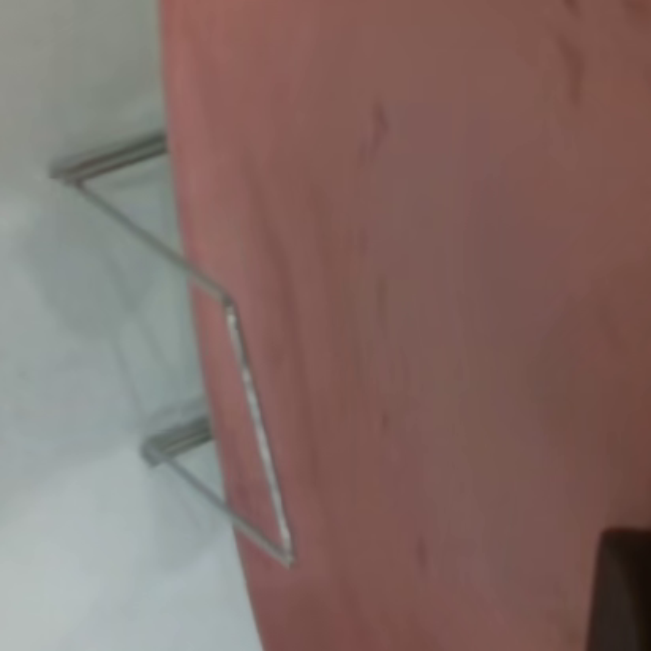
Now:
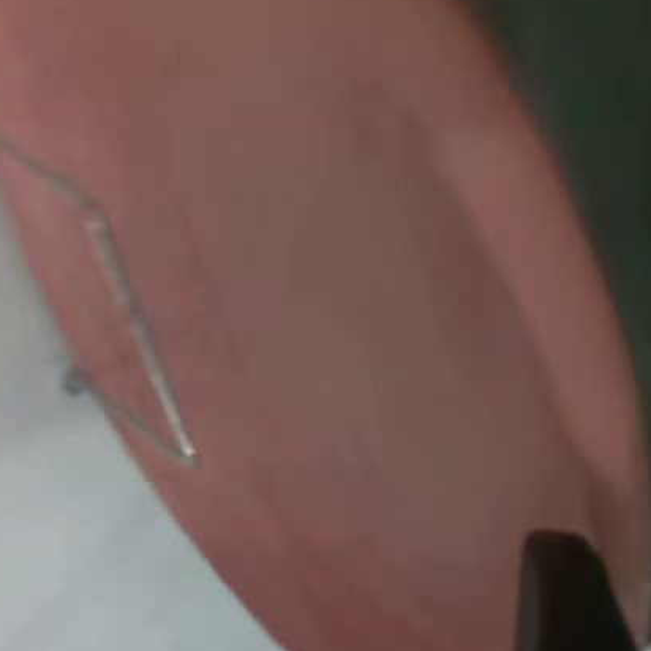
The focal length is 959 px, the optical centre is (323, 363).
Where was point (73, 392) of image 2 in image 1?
[151, 463]
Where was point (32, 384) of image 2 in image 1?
[108, 449]
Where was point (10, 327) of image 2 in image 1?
[96, 391]
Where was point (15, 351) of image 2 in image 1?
[97, 415]
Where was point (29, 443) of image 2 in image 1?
[97, 507]
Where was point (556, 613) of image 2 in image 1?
on the gripper
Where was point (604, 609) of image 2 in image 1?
on the gripper
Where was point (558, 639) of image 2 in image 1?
on the gripper
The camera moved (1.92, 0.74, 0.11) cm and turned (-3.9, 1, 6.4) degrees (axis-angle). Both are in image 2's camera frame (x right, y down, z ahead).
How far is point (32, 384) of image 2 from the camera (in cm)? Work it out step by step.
Same point in image 1: (108, 449)
Lens distortion: small
With the camera's turn undone = (108, 449) rotated by (3.9, -1, -6.4) degrees = (99, 408)
Disparity in x = 99 - 32 = 67 px
Pixels from centre = 99 - 323 = -224 px
Depth = (focal length * move right - pixels from centre * move ahead) / disparity = (959 * 1.92 - (-224) * 0.11) / 67 = (1841.28 - (-24.64)) / 67 = 1865.92 / 67 = 27.8 cm
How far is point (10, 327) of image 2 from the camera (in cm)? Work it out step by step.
Same point in image 1: (96, 391)
Lens distortion: small
With the camera's turn undone = (96, 391) rotated by (3.9, -1, -6.4) degrees = (79, 352)
Disparity in x = 79 - 10 = 69 px
Pixels from centre = 79 - 323 = -244 px
Depth = (focal length * move right - pixels from centre * move ahead) / disparity = (959 * 1.92 - (-244) * 0.11) / 69 = (1841.28 - (-26.84)) / 69 = 1868.12 / 69 = 27.1 cm
